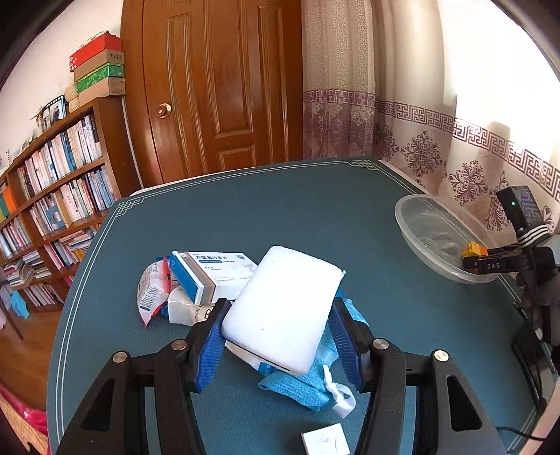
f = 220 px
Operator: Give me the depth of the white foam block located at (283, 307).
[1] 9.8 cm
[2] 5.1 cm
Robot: 1
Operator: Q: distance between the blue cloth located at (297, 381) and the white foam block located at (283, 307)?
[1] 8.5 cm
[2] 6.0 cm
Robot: 1
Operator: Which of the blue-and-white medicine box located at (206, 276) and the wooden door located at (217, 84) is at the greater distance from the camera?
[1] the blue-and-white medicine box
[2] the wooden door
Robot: 2
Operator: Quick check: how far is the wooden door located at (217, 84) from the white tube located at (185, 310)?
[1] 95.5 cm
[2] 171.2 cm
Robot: 1
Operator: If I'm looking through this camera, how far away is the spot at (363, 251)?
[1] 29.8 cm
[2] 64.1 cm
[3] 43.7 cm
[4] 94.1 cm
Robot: 1
